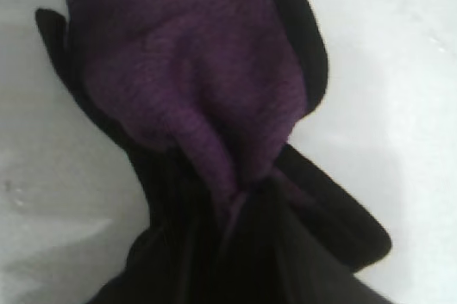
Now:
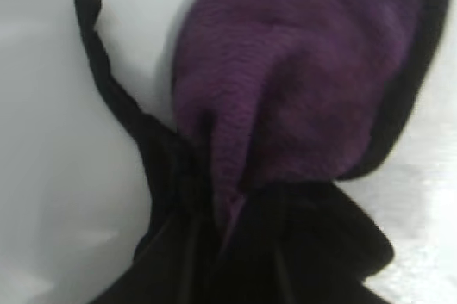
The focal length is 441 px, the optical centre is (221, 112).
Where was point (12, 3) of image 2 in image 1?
out of view
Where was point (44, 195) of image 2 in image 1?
out of view
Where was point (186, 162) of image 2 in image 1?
moved
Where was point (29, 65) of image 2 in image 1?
out of view
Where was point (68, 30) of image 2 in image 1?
out of view
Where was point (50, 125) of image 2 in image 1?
out of view
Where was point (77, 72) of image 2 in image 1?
out of view
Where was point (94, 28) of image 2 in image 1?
out of view
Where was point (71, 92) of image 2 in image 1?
out of view
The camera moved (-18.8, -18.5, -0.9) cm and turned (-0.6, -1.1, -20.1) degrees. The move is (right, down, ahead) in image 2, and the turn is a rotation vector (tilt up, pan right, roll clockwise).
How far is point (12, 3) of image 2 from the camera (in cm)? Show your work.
Match in image 1: out of view, so can't triangulate
Depth ≈ 13.4 cm
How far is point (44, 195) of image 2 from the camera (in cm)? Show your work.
Match in image 1: out of view, so can't triangulate
Depth ≈ 13.7 cm
